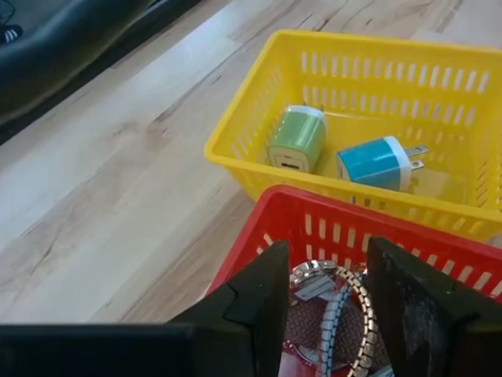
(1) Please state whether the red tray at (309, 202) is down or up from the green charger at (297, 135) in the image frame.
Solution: down
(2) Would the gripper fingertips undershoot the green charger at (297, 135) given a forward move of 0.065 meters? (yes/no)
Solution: yes
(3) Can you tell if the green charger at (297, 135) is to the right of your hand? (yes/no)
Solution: no
